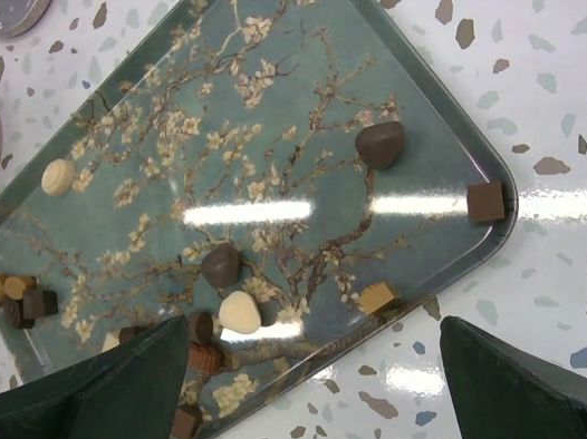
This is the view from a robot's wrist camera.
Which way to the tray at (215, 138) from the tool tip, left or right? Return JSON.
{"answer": "left"}
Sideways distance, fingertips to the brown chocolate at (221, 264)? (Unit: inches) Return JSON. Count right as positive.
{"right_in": -2.8}
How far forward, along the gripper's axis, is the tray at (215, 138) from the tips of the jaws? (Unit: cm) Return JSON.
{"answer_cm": 23.0}
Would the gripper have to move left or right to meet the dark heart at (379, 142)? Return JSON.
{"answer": "right"}
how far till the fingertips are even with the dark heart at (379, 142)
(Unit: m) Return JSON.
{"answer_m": 0.168}
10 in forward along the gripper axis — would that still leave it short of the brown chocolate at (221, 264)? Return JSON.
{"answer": false}
